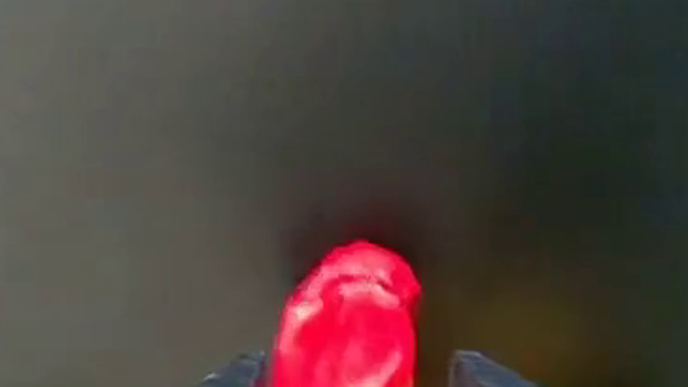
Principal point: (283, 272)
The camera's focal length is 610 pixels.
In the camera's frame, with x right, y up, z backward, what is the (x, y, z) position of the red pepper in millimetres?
(10, -15, -103)
